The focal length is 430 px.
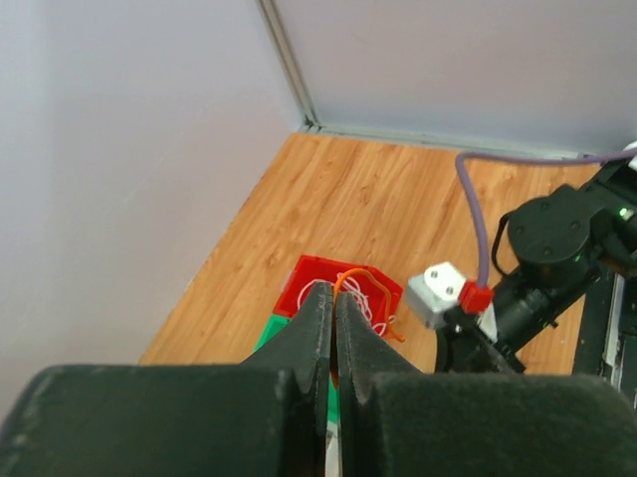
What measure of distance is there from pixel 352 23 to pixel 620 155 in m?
0.645

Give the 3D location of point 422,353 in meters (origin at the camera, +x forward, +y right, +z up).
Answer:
(0.670, 0.164, -0.181)

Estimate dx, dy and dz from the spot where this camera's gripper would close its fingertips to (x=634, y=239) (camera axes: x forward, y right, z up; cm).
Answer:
(19.3, 25.6, 1.9)

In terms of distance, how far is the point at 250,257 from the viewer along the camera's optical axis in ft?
2.935

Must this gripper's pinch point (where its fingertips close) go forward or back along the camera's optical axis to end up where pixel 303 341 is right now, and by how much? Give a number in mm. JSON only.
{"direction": "back", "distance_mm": 56}

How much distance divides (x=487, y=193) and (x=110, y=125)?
0.671m

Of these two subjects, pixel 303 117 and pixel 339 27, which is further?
pixel 303 117

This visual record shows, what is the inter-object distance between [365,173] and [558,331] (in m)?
0.493

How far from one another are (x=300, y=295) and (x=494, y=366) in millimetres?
441

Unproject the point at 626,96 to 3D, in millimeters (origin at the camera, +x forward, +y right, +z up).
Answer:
(737, 548, 253)

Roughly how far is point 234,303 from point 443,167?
1.655 feet

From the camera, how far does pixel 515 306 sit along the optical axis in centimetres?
36.4

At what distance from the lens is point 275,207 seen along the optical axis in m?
0.959

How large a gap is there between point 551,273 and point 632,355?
1.276ft

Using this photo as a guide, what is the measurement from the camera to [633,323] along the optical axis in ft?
1.957

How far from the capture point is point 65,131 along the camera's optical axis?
63.6cm

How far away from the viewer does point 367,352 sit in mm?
88

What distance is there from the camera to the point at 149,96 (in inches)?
29.20

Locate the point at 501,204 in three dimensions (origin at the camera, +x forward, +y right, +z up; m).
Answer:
(0.790, 0.342, 0.064)

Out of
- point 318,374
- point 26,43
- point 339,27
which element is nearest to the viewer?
point 318,374

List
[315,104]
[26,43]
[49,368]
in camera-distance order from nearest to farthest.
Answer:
[26,43]
[49,368]
[315,104]

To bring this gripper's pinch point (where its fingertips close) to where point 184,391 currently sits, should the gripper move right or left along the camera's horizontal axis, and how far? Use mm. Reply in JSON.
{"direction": "left", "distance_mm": 16}

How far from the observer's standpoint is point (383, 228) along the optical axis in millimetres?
838

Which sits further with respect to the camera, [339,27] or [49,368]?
[339,27]

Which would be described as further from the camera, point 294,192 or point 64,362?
point 294,192

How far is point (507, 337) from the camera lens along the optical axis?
363mm

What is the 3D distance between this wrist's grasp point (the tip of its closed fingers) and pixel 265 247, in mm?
757
